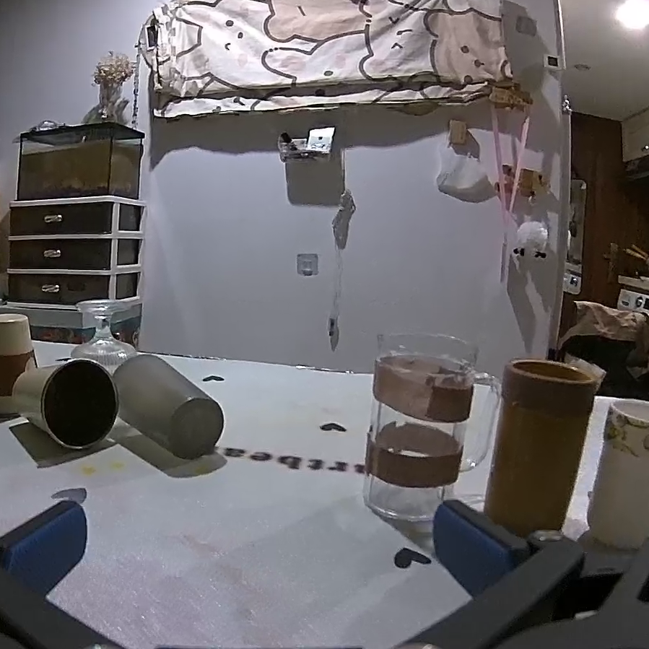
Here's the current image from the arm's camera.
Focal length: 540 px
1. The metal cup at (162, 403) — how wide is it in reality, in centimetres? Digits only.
6.3
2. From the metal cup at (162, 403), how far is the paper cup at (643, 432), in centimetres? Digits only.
37.8
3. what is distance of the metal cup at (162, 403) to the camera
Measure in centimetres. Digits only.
45.8
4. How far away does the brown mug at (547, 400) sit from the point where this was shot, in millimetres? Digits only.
321
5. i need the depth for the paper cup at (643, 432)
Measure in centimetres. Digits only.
28.7
